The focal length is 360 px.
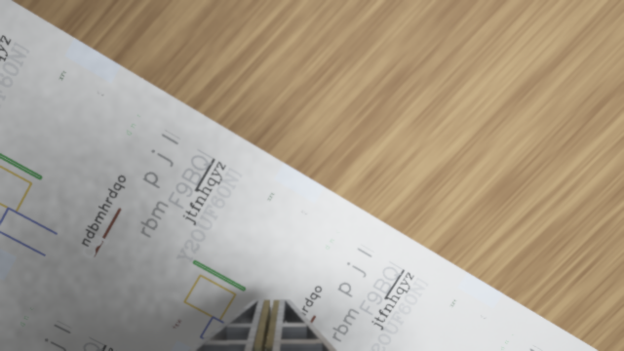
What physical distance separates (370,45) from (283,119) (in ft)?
0.146

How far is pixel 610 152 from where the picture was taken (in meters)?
0.149

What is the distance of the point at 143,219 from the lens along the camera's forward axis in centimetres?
14.3

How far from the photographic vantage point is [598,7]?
0.465 feet

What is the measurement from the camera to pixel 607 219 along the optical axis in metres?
0.153

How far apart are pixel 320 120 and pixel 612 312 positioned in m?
0.154

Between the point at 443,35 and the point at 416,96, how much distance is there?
0.025 meters

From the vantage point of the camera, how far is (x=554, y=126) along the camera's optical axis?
14.7 centimetres

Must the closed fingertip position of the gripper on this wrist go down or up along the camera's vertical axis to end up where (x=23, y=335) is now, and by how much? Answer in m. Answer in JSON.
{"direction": "down", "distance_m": 0.020}

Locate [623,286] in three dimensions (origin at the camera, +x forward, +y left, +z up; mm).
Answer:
(157, -136, -48)

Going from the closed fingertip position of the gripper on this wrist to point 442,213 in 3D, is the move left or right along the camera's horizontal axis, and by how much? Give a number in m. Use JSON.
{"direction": "right", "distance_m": 0.068}

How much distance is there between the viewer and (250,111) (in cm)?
14.0

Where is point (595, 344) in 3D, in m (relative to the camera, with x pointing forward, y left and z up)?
(0.160, -0.126, -0.075)

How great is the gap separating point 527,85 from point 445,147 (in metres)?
0.041

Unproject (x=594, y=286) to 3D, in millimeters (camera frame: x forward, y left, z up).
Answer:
(156, -123, -48)

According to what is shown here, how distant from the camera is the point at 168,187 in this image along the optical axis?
0.467ft

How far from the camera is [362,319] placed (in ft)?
0.502

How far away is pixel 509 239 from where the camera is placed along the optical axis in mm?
152

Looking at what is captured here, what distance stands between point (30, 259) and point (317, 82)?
13.4 centimetres

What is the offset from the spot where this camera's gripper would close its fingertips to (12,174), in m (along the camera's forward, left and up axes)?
(0.018, 0.102, 0.046)

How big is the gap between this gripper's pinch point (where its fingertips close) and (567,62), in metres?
0.149
